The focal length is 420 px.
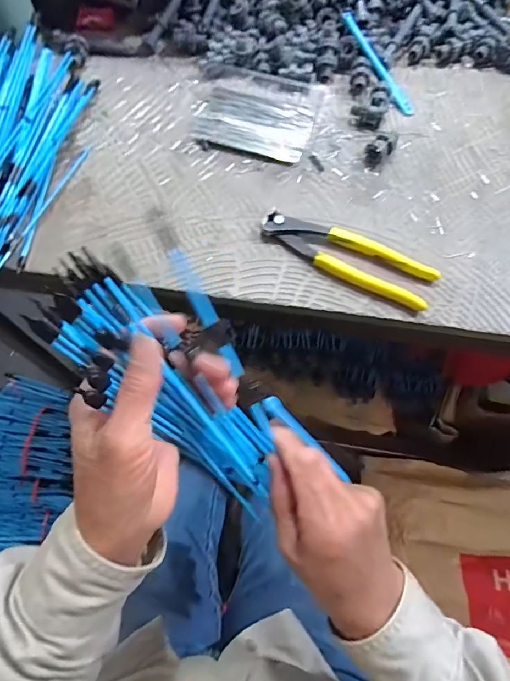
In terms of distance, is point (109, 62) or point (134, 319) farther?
point (109, 62)

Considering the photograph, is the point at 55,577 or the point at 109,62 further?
the point at 109,62

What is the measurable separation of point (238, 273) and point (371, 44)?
337mm

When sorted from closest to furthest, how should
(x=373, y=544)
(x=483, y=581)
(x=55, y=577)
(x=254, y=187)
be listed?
(x=55, y=577), (x=373, y=544), (x=254, y=187), (x=483, y=581)

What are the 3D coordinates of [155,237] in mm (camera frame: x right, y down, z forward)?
(-95, -99, 404)

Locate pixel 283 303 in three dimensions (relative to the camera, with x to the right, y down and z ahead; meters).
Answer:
(0.025, -0.033, 0.379)

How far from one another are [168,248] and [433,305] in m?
0.250

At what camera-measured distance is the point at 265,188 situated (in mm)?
432

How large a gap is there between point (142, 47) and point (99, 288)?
42.5 cm

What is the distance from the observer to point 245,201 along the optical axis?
1.392 feet

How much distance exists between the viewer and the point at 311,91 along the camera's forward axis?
19.34 inches

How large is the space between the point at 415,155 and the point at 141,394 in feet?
1.292

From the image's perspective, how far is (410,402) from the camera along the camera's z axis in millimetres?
921

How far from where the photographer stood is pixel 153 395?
0.226 metres

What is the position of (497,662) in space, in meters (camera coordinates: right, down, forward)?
(0.153, 0.202, 0.265)

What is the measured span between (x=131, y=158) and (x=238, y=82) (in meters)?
0.165

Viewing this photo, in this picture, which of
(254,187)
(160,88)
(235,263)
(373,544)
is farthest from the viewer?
(160,88)

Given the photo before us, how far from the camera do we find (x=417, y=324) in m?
0.372

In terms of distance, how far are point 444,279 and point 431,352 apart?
51.1 centimetres

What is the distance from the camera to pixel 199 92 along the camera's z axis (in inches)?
19.11

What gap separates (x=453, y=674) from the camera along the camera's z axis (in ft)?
0.847

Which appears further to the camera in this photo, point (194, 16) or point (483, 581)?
point (483, 581)

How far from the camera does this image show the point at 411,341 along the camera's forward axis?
2.800ft
